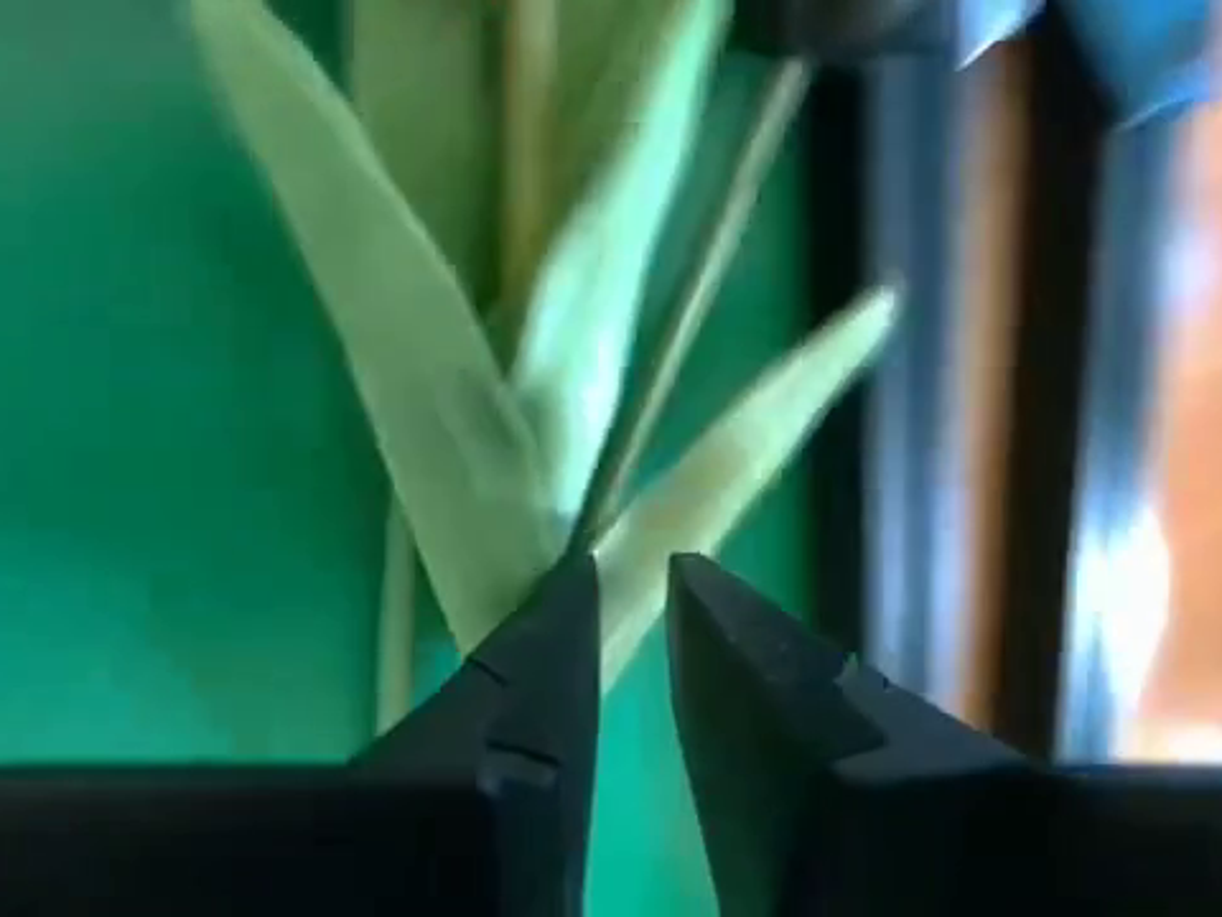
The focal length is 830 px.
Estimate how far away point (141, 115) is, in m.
0.09
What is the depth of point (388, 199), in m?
0.10
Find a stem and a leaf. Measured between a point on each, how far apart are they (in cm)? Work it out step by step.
Stem: at (793, 77), depth ~ 12.4 cm
Leaf: at (686, 513), depth ~ 12.3 cm
Offset across the image ~ 6.7 cm
Depth offset = 12.4 - 12.3 = 0.1 cm
Straight-line distance = sqrt(offset across the image**2 + depth offset**2) = sqrt(6.7**2 + 0.1**2) = 6.7 cm
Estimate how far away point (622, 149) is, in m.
0.11
